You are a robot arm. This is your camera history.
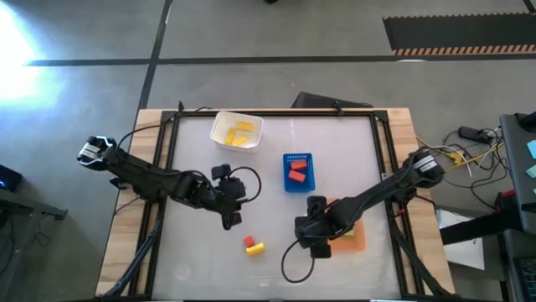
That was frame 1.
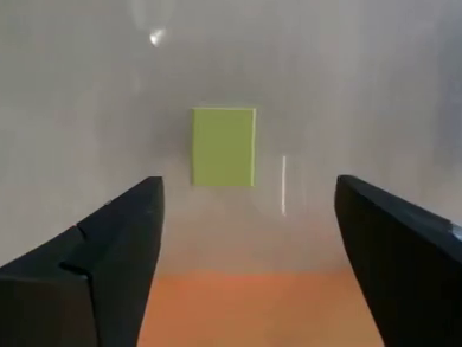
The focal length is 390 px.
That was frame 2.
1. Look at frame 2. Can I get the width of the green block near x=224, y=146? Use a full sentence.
The breadth of the green block near x=224, y=146 is about 30 millimeters.
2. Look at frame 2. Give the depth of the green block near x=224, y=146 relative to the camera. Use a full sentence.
The camera depth at the green block near x=224, y=146 is 182 millimeters.
